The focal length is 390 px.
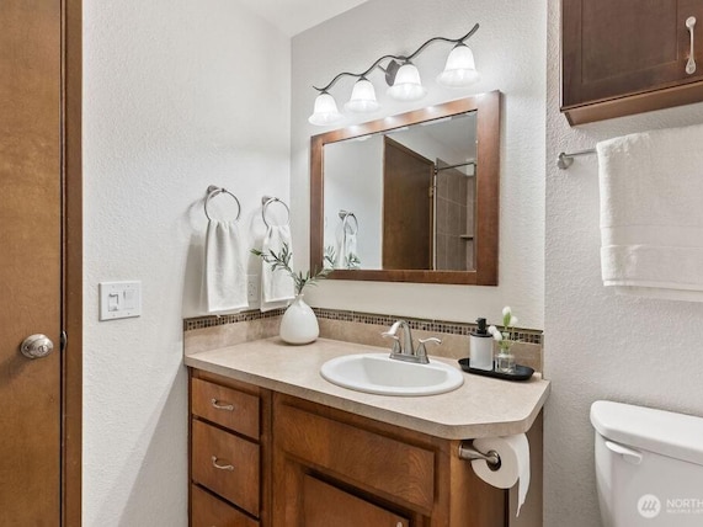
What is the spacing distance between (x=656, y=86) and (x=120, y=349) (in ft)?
5.62

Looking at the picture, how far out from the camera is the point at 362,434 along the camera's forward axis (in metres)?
1.05

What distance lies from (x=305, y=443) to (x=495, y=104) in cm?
130

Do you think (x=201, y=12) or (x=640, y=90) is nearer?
(x=640, y=90)

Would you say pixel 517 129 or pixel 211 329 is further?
pixel 211 329

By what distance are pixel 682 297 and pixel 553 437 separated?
1.77ft

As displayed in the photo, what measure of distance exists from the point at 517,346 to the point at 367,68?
1.31 m

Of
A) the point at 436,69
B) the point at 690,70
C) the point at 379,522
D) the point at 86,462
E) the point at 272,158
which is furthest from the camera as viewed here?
the point at 272,158

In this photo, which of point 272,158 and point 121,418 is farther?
point 272,158

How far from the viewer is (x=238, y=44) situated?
68.0 inches

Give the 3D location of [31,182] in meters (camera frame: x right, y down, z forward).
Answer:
(-0.91, -0.23, 1.14)

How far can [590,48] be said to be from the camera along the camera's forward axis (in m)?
0.93

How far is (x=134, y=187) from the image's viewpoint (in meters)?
1.39

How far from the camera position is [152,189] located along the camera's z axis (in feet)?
4.71

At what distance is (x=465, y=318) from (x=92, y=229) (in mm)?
1322

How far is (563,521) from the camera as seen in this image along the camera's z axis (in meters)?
1.12

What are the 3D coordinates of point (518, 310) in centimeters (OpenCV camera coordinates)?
(58, 16, 133)

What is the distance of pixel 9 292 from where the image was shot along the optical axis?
3.61 feet

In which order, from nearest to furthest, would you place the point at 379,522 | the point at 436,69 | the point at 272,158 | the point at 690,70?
the point at 690,70
the point at 379,522
the point at 436,69
the point at 272,158

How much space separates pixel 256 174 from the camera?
1820 mm

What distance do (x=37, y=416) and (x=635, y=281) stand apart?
1.67 m

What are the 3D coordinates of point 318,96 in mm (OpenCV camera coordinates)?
(-155, -789, 1842)

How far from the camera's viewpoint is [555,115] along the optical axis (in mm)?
1165
